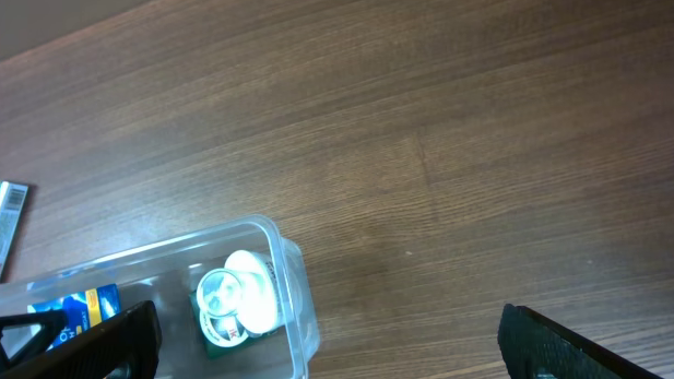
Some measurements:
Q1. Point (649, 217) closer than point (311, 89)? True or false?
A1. True.

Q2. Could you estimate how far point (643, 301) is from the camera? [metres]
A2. The camera is 0.286 metres from point (643, 301).

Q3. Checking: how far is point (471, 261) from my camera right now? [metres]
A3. Looks like 0.318 metres.

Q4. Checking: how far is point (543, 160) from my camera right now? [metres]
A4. Its depth is about 0.325 metres.

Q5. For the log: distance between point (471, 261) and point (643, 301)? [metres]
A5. ~0.137 metres

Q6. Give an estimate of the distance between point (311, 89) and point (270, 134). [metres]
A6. Best guess: 0.068 metres.

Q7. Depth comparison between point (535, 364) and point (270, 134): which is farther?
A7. It would be point (270, 134).

